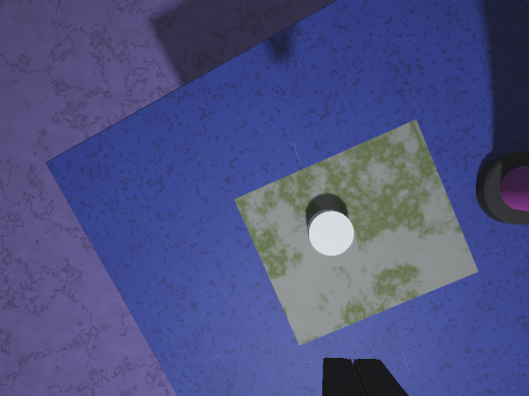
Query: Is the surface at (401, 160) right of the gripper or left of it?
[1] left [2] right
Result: [2]
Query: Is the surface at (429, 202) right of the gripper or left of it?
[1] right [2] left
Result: [1]
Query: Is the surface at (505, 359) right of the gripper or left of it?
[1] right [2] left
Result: [1]
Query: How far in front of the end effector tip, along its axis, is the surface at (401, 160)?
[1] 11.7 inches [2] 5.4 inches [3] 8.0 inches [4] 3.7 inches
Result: [1]
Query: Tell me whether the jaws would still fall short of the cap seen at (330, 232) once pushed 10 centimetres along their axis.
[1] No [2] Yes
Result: [2]
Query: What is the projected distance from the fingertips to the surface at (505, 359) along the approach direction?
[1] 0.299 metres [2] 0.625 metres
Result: [1]
